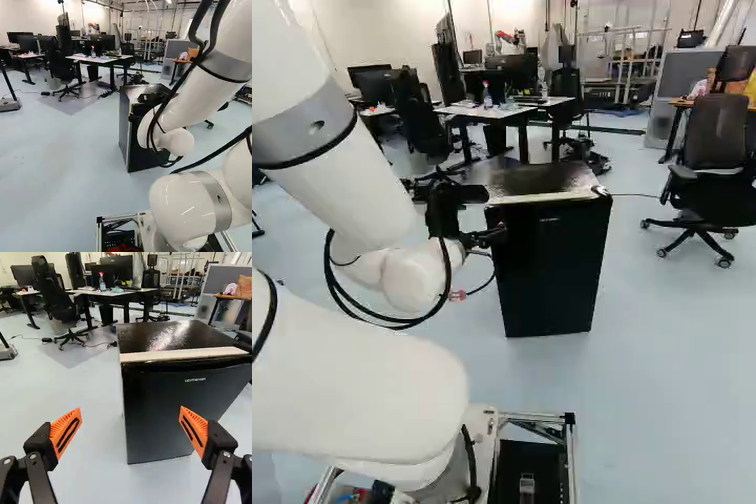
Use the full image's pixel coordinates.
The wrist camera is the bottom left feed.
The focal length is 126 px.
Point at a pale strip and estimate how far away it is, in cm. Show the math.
Pixel: (183, 354)
Edge pixels: (120, 357), (244, 350)
Span in pixels = √((244 - 120)² + (357 - 350)²) = 124 px
Actual span ≈ 41.5 cm
Depth = focal length · actual span / span in pixels = 126 · 41.5 / 124 = 42.2 cm
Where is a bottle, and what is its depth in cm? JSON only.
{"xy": [102, 283], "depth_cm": 185.3}
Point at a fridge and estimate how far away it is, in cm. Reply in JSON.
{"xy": [166, 404], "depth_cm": 46.7}
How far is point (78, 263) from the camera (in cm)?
328.3
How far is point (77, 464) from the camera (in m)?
0.84
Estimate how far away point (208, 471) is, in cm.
80.3
